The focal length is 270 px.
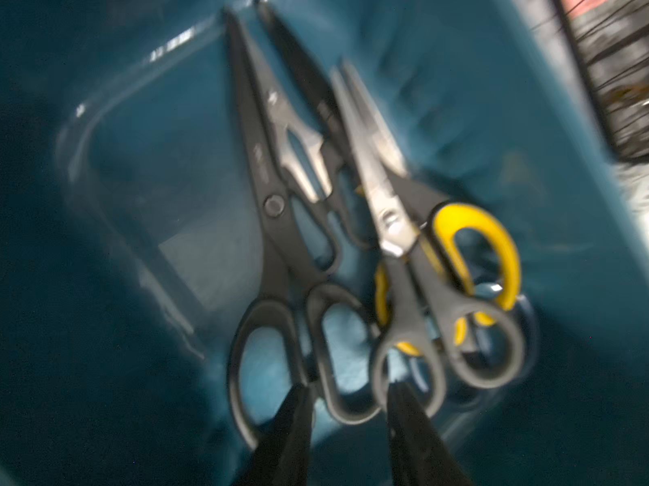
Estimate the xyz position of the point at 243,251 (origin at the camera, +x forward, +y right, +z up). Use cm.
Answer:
(12.2, -3.5, -0.3)

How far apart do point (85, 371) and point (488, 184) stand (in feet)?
0.499

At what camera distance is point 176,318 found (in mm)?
122

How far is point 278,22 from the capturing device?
0.385ft

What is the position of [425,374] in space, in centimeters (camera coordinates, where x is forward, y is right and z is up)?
(12.4, 4.7, -5.8)

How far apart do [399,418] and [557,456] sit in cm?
7.2

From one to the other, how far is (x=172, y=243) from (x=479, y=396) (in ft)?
0.499

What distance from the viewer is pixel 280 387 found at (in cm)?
12.4

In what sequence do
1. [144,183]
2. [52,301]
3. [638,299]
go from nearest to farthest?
[638,299], [52,301], [144,183]

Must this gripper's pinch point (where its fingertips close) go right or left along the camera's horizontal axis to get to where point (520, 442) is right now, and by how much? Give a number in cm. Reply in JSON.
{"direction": "right", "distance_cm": 7.2}

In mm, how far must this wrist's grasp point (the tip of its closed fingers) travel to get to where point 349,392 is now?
35

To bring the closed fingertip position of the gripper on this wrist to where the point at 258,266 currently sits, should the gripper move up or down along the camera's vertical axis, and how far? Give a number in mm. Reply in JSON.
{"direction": "up", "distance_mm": 41}

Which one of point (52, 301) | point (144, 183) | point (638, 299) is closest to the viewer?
point (638, 299)

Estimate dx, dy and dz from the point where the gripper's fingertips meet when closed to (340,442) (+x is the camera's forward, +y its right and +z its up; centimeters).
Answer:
(3.2, 0.0, -3.7)

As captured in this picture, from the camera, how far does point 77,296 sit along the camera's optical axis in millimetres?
105

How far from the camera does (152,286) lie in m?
0.121

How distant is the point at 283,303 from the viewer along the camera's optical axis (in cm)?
11.8

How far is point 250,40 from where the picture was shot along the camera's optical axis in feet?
0.386

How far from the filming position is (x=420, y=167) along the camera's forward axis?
4.86 inches

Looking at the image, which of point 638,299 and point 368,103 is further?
point 368,103

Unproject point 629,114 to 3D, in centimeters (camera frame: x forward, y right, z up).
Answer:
(13.8, 16.9, 6.7)

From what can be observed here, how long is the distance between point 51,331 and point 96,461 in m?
0.039

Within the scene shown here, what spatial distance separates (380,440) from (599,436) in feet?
0.276

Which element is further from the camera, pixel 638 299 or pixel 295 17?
pixel 295 17

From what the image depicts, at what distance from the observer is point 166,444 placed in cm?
10.4
